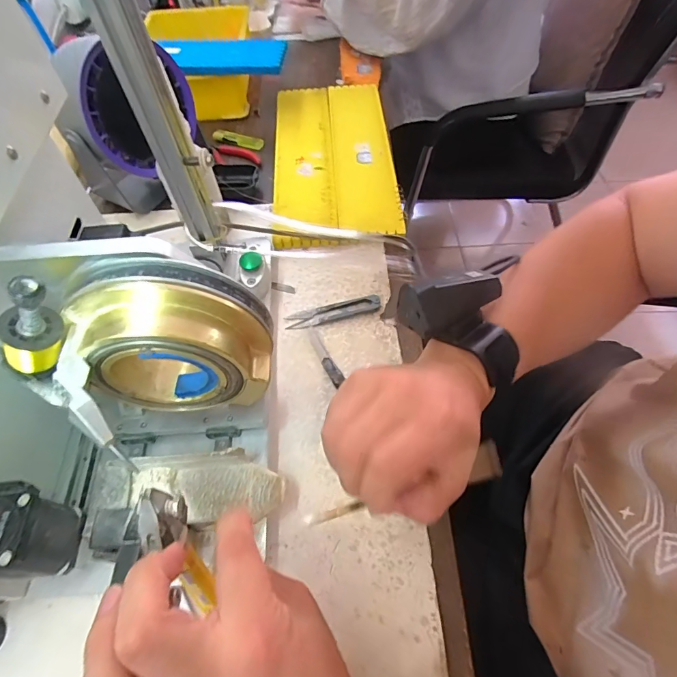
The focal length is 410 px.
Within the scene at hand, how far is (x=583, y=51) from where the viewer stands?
82.7 centimetres

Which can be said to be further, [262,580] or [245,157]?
[245,157]

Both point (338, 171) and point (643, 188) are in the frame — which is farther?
point (338, 171)

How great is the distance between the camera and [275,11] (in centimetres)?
80.2

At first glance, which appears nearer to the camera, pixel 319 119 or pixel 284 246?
pixel 284 246

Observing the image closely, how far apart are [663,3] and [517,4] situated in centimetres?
49.7

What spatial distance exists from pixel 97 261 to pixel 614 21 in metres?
1.022

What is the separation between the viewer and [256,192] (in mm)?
556

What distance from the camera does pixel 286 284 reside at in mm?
476

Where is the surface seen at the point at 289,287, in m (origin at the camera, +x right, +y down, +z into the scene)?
(-0.057, -0.058, 0.472)

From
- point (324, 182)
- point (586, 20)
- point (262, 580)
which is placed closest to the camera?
point (262, 580)

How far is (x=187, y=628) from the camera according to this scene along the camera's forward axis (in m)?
0.176

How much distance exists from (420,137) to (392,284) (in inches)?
20.99

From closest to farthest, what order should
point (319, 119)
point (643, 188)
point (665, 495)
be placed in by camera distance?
point (665, 495), point (643, 188), point (319, 119)

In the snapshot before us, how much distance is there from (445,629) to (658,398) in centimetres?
24.6

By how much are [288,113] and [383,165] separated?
0.188 meters

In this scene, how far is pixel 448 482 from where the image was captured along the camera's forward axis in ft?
0.822

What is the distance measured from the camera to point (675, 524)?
0.271 metres

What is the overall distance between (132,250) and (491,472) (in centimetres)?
21.5

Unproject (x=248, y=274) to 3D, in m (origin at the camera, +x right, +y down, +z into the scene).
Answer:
(-0.092, -0.066, 0.420)

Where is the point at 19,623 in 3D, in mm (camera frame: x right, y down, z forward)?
(-239, 213, 308)

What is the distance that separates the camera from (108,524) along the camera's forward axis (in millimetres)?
224

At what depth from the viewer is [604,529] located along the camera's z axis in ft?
1.043
